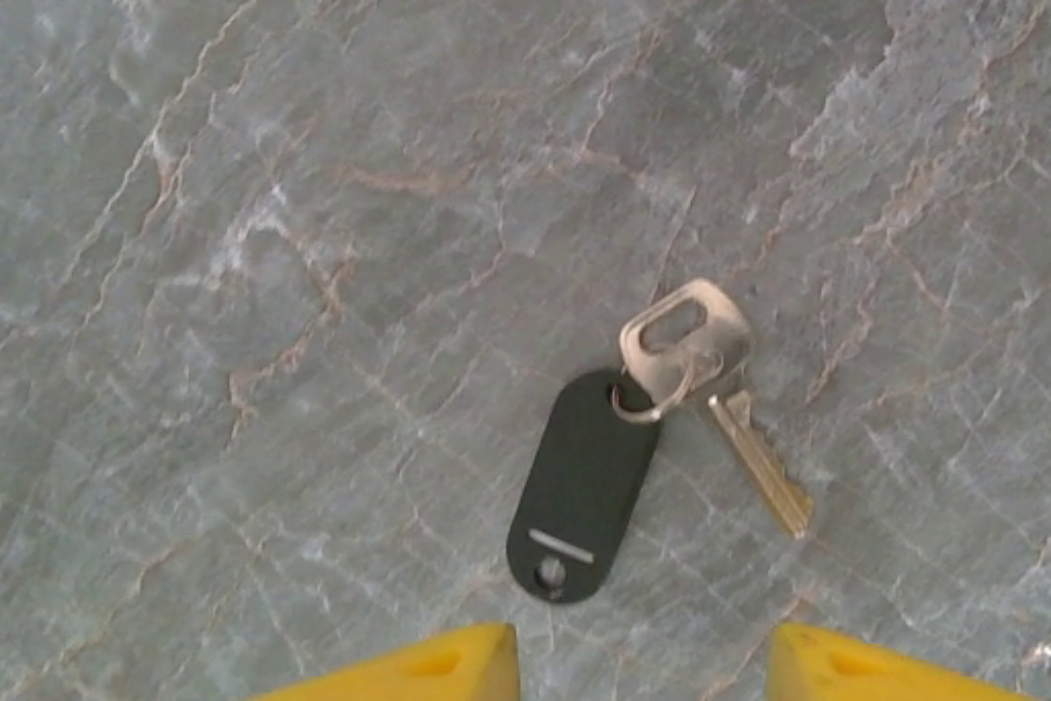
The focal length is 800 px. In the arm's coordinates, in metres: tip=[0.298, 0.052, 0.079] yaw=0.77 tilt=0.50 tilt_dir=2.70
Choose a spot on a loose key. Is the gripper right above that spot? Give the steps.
Loose key: at (720, 386)
Where the gripper would land: (706, 540)
Error right in the picture ≈ 0.002 m
Error up in the picture ≈ 0.030 m
Picture right, in the arm's axes = (cos(yaw), sin(yaw)) = (cos(0.77), sin(0.77)) = (0.718, 0.696)
Picture up, in the arm's axes = (-sin(yaw), cos(yaw)) = (-0.696, 0.718)
Move = error right · picture right + error up · picture up = 0.002 · (0.718, 0.696) + 0.030 · (-0.696, 0.718) = (-0.019, 0.023) m
Target = tip + move = (0.298, 0.052) + (-0.019, 0.023) = (0.279, 0.075) m
Distance to move = √((-0.019)² + 0.023²) = 0.030 m
Lined up (within 0.02 m)? 0.030 ≥ 0.02, so no
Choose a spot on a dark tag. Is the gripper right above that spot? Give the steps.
Dark tag: at (584, 482)
Where the gripper would land: (706, 540)
Error right in the picture ≈ -0.024 m
Error up in the picture ≈ 0.011 m
Picture right, in the arm's axes = (cos(yaw), sin(yaw)) = (cos(0.77), sin(0.77)) = (0.718, 0.696)
Picture up, in the arm's axes = (-sin(yaw), cos(yaw)) = (-0.696, 0.718)
Move = error right · picture right + error up · picture up = -0.024 · (0.718, 0.696) + 0.011 · (-0.696, 0.718) = (-0.025, -0.009) m
Target = tip + move = (0.298, 0.052) + (-0.025, -0.009) = (0.273, 0.043) m
Distance to move = √((-0.025)² + (-0.009)²) = 0.027 m
Lined up (within 0.02 m)? 0.027 ≥ 0.02, so no
